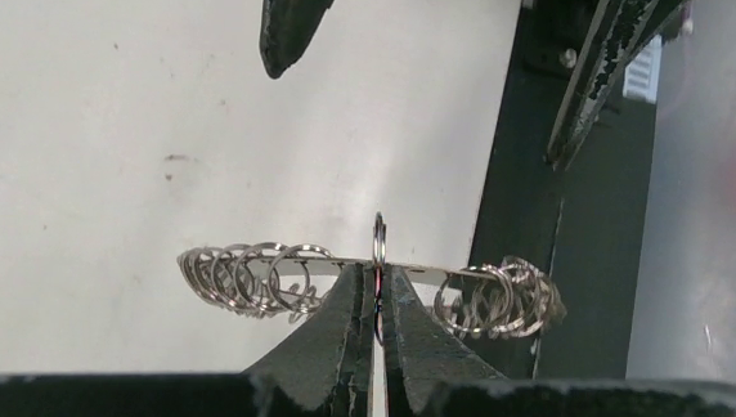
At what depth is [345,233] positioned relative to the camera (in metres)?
0.39

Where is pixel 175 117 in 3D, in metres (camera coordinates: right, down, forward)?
(-0.138, -0.065, 0.405)

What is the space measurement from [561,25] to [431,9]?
0.352ft

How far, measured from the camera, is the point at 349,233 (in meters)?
0.39

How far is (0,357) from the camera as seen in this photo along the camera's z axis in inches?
13.91

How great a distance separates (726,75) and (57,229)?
542mm

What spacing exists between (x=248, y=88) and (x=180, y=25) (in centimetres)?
7.4

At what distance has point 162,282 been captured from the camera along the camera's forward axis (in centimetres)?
37.2

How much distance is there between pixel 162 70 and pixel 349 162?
0.505ft

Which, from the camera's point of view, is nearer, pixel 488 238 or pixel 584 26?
pixel 488 238

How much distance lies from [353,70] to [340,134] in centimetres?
5.4

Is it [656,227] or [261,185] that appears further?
[656,227]

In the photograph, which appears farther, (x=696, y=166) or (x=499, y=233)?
(x=696, y=166)

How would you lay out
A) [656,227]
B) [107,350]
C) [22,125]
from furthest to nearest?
[656,227], [22,125], [107,350]

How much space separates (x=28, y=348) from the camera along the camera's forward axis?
356mm

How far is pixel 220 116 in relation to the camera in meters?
0.41

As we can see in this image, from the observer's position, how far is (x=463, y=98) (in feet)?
1.41

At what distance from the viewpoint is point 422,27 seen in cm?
44.3

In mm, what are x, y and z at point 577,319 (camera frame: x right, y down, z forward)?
(151, 80, 396)

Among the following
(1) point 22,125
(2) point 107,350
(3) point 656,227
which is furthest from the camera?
(3) point 656,227

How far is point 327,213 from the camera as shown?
1.285ft

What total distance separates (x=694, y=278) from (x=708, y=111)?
14.6cm

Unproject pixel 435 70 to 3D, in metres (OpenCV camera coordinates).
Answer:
(0.053, -0.108, 0.434)
